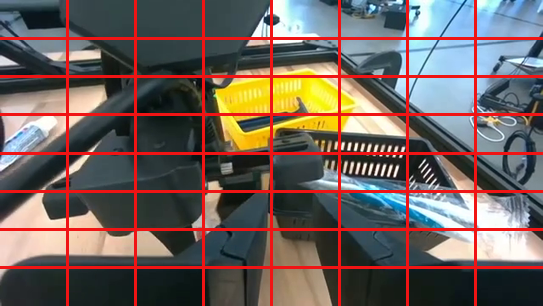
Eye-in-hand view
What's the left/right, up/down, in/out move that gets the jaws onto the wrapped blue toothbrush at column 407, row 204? Right 9.3 centimeters; down 5.1 centimeters; forward 8.3 centimeters
